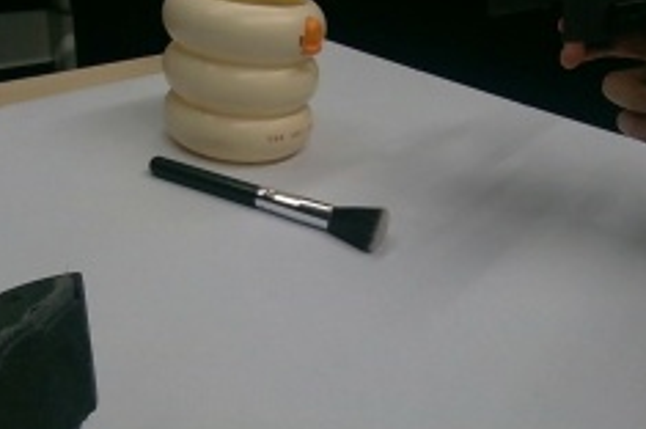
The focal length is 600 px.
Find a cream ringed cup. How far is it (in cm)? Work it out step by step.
Location: (240, 75)
Endpoints: (163, 71), (317, 71)
Size in pixels = 317 − 163 = 154 px
Physical size ≈ 9.7 cm
Depth = focal length × physical size / size in pixels = 600 × 9.7 / 154 = 37.8 cm
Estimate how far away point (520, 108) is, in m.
0.583
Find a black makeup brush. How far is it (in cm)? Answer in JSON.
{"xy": [276, 204], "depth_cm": 34.5}
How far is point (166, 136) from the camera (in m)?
0.413
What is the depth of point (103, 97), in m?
0.452
